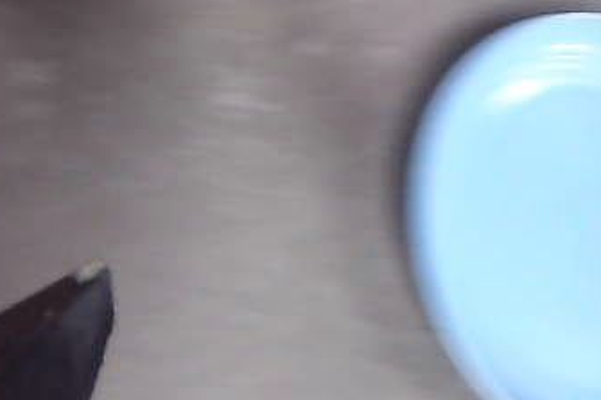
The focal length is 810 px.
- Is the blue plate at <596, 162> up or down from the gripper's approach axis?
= down
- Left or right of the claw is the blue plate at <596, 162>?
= right
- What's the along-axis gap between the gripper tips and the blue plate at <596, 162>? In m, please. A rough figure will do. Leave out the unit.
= 0.25
